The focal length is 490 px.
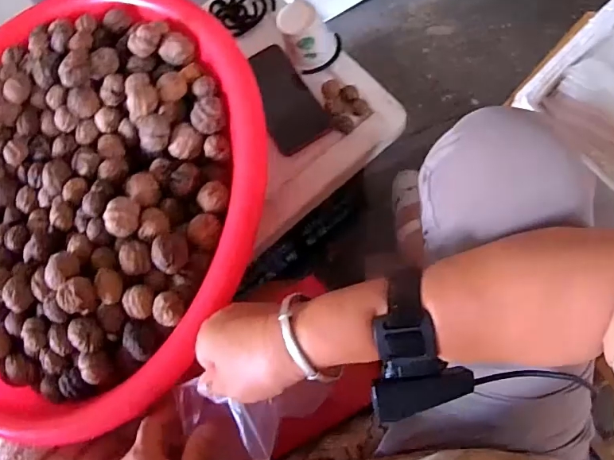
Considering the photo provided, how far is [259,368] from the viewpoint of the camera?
0.311 meters

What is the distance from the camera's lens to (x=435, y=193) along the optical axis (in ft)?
1.173

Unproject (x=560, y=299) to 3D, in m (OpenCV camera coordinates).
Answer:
(0.145, 0.042, 0.256)

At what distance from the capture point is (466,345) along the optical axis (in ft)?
0.923

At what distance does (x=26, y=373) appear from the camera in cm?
43.9

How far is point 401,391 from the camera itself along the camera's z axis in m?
0.323

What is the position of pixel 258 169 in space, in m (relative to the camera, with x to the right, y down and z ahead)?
(-0.044, -0.052, 0.428)

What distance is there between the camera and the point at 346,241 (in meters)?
0.847

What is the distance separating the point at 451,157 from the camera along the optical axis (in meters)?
0.347

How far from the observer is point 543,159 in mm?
309

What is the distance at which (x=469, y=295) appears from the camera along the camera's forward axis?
273 millimetres

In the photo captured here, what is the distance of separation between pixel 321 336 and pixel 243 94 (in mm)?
258

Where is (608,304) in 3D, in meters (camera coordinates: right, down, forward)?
(0.174, 0.047, 0.246)
